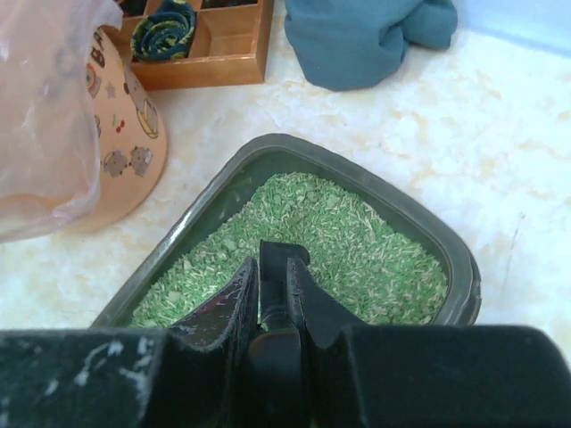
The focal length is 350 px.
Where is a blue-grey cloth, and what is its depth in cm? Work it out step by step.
Position in the image: (350, 44)
Edges: (291, 45), (450, 45)
Size in pixels = 450 - 291 = 159 px
Real size ≈ 19.7 cm
Distance from the camera = focal length * real size / size in pixels = 350 * 19.7 / 159 = 43.4 cm
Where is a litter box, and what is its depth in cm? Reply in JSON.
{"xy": [274, 153], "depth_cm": 31.7}
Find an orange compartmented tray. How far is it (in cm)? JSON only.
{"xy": [236, 30], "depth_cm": 49.6}
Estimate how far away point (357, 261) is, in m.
0.354
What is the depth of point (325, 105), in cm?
44.4
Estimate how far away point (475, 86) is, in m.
0.418
